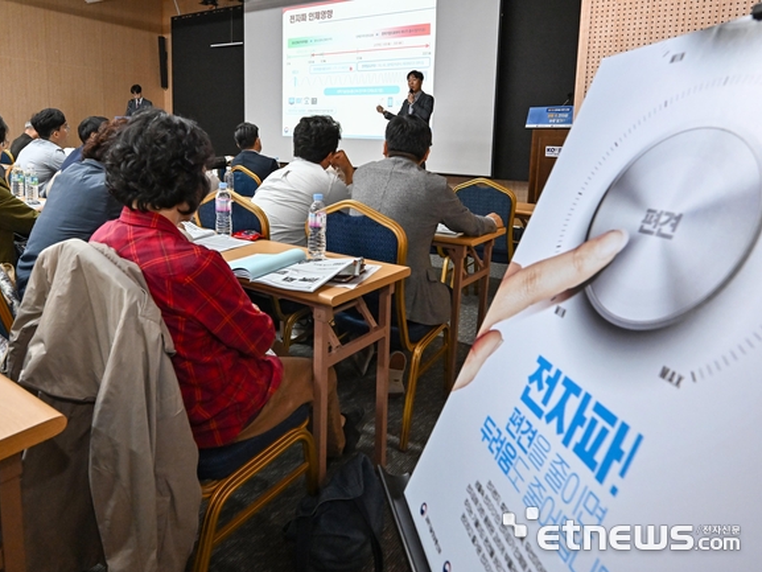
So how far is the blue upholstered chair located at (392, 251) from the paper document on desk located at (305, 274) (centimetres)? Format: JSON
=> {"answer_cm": 42.2}
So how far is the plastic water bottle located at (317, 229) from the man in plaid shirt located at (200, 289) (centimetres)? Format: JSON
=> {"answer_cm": 102.9}
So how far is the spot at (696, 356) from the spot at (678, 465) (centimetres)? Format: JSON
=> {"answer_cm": 15.5}
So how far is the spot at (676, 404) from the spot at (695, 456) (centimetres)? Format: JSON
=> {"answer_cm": 7.3}
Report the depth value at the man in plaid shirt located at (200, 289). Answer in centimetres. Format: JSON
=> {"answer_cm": 177.1}
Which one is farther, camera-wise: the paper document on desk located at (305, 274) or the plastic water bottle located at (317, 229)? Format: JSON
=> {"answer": "plastic water bottle"}
